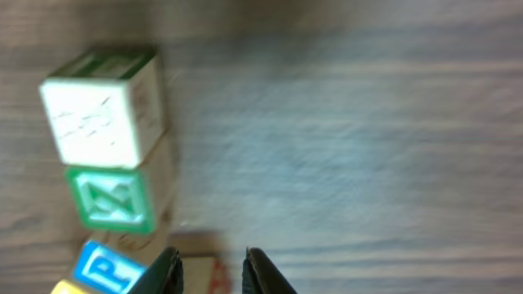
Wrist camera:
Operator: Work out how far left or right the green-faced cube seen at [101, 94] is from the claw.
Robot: 0.033 meters left.
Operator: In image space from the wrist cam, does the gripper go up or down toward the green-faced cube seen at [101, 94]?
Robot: Up.
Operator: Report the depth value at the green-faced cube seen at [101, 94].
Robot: 0.106 meters.
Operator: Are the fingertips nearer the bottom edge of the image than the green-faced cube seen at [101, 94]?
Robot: Yes.
